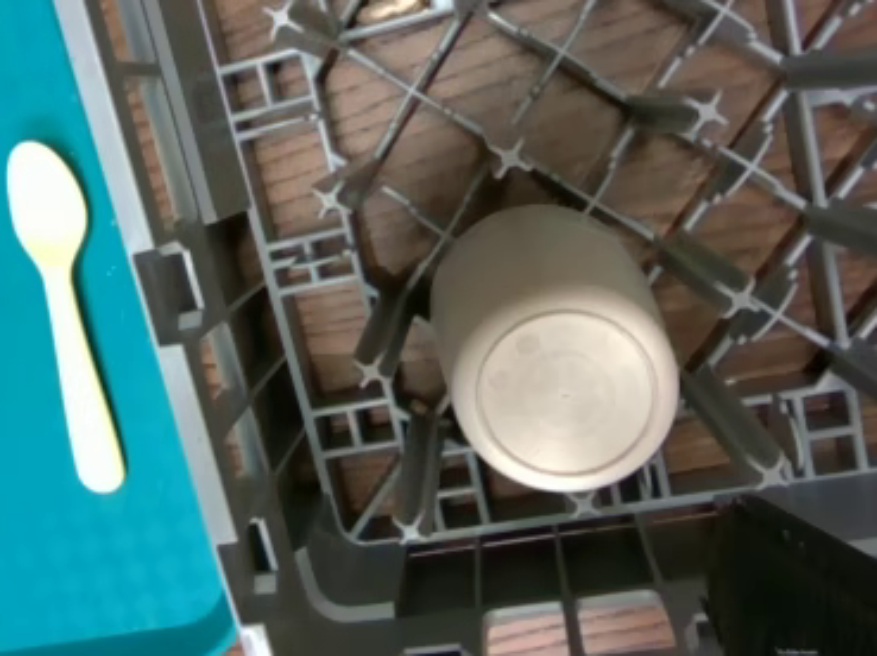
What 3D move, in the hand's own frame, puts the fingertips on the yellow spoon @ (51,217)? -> Left: 125 millimetres, down: 51 millimetres, forward: 230 millimetres
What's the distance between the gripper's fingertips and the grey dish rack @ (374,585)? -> 222 millimetres
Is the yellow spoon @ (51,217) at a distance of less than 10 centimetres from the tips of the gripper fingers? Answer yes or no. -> No
